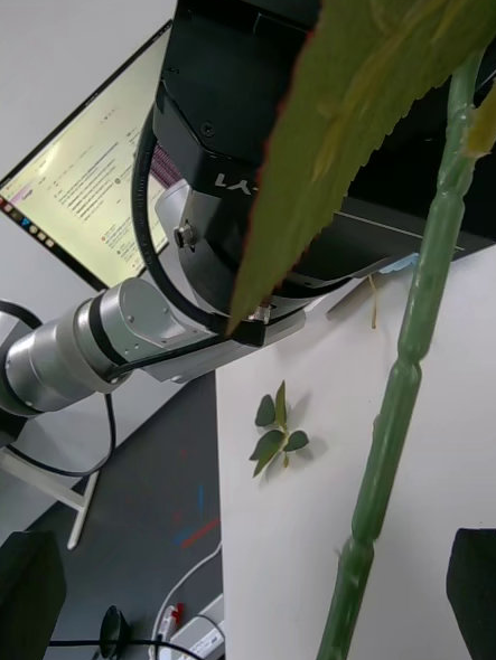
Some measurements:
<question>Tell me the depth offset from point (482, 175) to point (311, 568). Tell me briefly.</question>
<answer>0.258 metres, approximately.</answer>
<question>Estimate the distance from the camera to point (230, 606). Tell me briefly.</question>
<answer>Close to 0.428 metres.</answer>
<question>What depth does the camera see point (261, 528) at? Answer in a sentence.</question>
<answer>It's roughly 0.466 metres from the lens.</answer>
